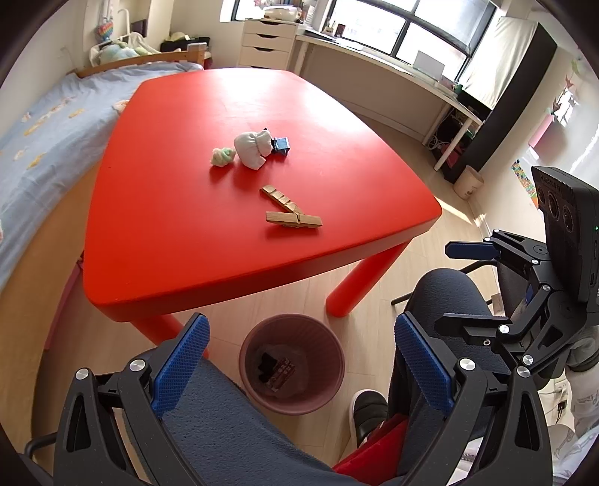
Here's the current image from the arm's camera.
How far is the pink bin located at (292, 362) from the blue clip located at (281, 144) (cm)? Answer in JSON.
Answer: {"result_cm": 52.7}
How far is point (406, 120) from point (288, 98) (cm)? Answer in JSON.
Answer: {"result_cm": 183.0}
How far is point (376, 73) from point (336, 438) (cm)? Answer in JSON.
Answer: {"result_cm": 231.3}
